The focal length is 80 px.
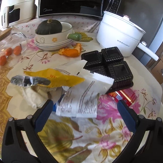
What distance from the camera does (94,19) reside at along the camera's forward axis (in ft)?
1.199

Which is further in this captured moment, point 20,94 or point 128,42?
point 128,42

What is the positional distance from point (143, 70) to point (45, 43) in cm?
46.8

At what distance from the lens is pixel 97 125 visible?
0.150 meters

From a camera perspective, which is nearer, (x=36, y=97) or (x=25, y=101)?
(x=36, y=97)

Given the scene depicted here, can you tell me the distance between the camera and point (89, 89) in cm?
12.6

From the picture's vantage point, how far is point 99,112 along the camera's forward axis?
167 mm

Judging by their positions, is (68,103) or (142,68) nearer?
(68,103)

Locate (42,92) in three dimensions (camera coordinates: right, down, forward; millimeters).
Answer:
(-73, 21, 130)

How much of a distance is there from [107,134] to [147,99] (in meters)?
0.207

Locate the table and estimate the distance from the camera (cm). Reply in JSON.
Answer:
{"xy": [113, 125], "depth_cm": 15.2}

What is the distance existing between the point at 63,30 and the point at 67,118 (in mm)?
309

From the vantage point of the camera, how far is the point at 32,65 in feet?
0.684

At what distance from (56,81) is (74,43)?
25.8cm

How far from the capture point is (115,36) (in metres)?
0.255

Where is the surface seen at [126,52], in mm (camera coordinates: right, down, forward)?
(212, -135, 300)

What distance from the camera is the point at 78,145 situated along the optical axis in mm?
118

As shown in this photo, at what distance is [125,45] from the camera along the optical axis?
0.873ft
